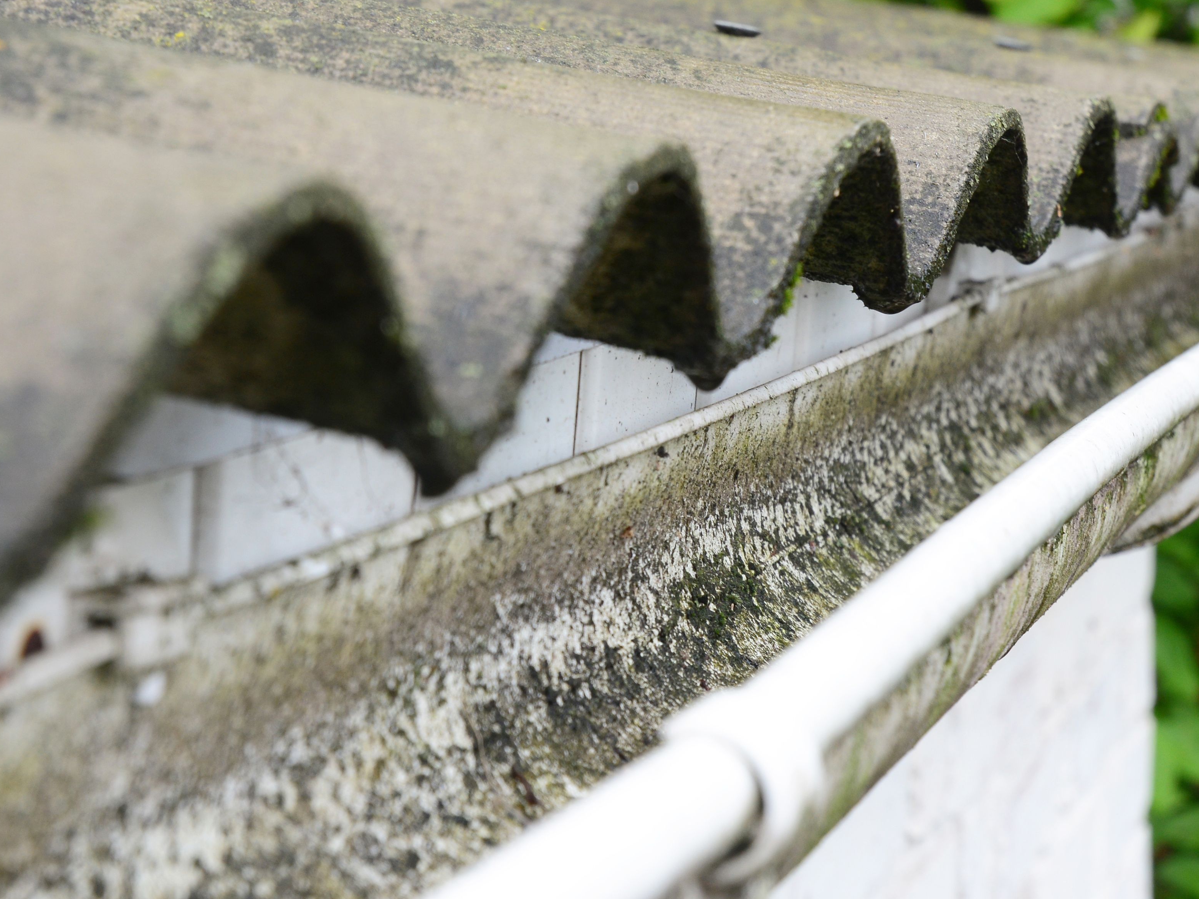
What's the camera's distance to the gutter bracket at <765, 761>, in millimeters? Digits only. 382
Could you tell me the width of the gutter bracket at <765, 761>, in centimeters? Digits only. 3.3
